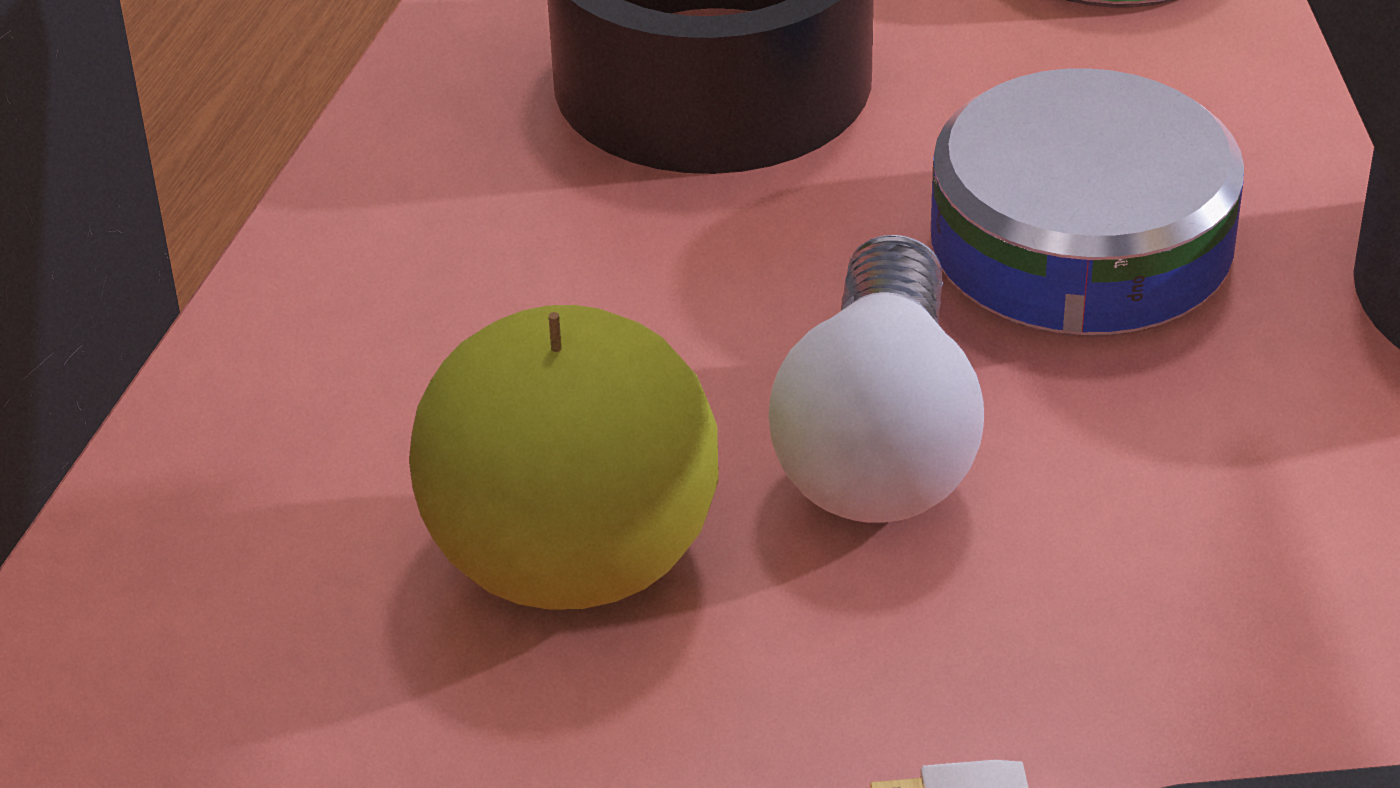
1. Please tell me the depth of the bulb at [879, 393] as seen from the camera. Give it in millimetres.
676 mm from the camera.
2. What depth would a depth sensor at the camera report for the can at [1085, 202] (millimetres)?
I'd estimate 752 mm.
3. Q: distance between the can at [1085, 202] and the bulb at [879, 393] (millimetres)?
That's roughly 110 mm.
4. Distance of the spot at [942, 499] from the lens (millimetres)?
Its depth is about 699 mm.
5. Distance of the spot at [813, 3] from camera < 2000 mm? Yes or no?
Yes
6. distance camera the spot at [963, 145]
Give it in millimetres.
The camera is 773 mm from the spot at [963, 145].
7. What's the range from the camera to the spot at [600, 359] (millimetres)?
Depth: 658 mm.
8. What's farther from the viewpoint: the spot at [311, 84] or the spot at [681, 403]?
The spot at [311, 84] is further.
